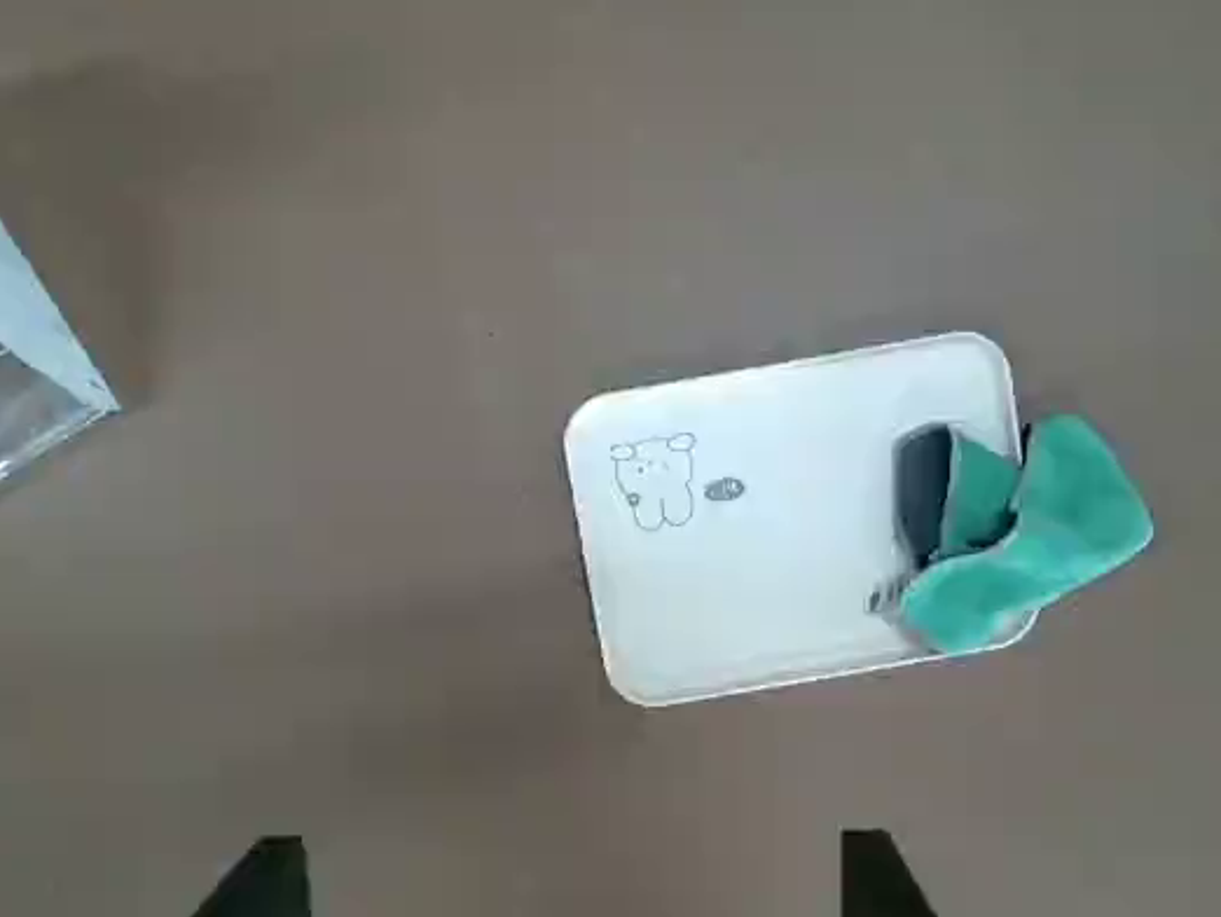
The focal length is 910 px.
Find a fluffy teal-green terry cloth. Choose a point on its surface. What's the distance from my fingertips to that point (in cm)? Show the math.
Where the fingertips would meet: pixel (582, 838), depth ≈ 15.6 cm
Fluffy teal-green terry cloth: pixel (1079, 515), depth ≈ 59.8 cm
Forward = object depth - fingertip depth = 59.8 - 15.6 = 44.2 cm
Right of the fingertips ≈ 30.5 cm
Down from the fingertips ≈ -5.8 cm
Total distance = √(forward² + right² + down²) = √(44.2² + 30.5² + (-5.8)²) = 54.0 cm
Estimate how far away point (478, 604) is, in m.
0.64
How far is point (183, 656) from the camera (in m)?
0.65
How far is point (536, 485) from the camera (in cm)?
63.3
